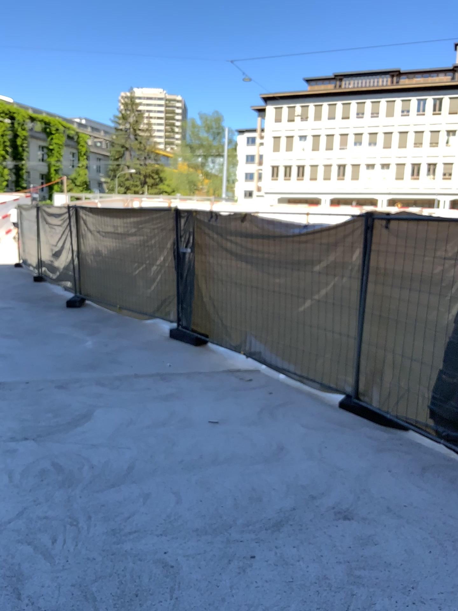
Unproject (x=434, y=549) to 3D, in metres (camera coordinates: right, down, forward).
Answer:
(1.06, 1.27, 2.66)

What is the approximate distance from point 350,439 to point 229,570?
2010 millimetres

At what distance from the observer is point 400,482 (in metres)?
3.41

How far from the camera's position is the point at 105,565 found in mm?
2406

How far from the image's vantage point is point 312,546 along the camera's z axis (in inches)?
104

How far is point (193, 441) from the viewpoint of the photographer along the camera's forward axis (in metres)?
3.97

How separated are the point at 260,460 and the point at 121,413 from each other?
1499 millimetres

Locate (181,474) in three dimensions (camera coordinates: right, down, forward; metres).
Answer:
(-0.32, 1.13, 3.38)

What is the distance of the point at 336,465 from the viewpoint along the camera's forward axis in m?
3.63

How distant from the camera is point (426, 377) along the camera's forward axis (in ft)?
14.6

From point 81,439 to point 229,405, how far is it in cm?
150

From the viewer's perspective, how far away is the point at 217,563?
8.07ft

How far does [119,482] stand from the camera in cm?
324

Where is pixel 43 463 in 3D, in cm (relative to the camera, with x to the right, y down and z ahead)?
(-127, 108, 349)

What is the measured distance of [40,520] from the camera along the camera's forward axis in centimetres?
277
